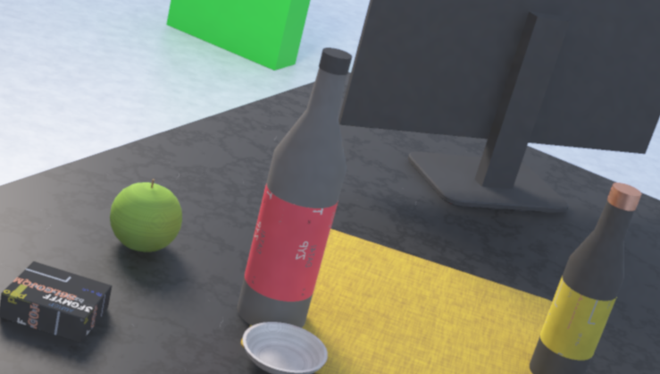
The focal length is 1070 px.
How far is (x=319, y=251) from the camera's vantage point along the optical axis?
3.620 ft

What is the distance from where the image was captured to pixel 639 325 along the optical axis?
4.432ft

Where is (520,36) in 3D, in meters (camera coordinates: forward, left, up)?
(1.552, -0.276, 0.218)

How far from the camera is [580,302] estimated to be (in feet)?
3.678

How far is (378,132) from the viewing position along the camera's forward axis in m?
1.755

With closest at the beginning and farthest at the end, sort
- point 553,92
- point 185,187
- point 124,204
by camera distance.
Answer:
point 124,204 → point 185,187 → point 553,92

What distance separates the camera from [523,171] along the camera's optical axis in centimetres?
172.6

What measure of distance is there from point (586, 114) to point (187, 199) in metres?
0.662

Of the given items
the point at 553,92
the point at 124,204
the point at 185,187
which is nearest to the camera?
the point at 124,204

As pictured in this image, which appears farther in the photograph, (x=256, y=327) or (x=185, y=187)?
(x=185, y=187)

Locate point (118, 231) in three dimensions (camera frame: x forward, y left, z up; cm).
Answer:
(118.8, 23.6, -4.9)

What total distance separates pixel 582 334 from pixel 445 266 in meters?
0.271

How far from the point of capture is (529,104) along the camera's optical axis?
1.580m

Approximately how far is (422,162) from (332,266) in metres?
0.411

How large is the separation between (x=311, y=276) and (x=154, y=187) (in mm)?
219

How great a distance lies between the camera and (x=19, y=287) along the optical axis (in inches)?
40.90

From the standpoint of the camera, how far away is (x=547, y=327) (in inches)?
45.61

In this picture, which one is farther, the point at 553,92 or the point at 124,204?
the point at 553,92

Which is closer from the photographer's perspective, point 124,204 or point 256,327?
point 256,327

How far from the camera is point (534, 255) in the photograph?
146.6cm

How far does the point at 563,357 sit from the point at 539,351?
0.029 m

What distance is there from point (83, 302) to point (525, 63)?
0.781 metres

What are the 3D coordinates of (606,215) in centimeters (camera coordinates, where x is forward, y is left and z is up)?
(110.2, -28.5, -2.9)
